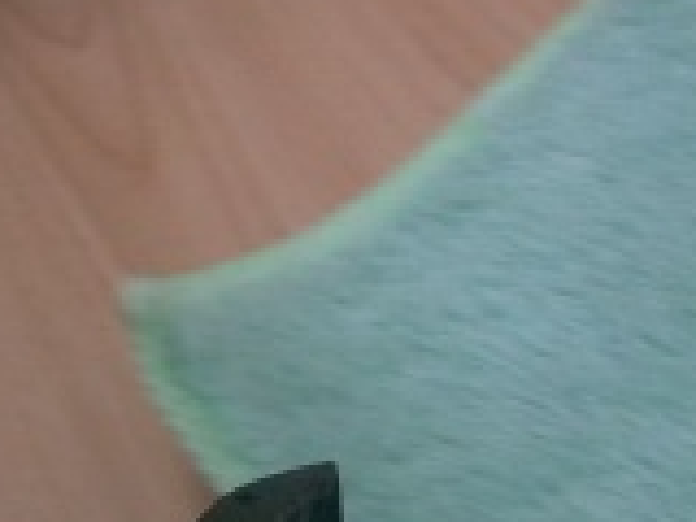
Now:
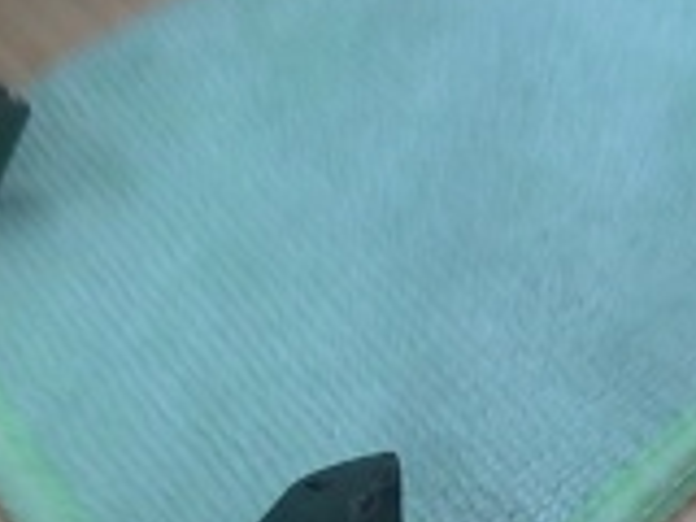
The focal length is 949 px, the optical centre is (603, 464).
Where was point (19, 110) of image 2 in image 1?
moved
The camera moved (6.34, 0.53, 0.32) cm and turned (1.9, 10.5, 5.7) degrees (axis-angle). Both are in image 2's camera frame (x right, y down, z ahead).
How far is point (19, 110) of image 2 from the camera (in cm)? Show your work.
Match in image 1: it moved, so can't triangulate
Depth ≈ 13.2 cm
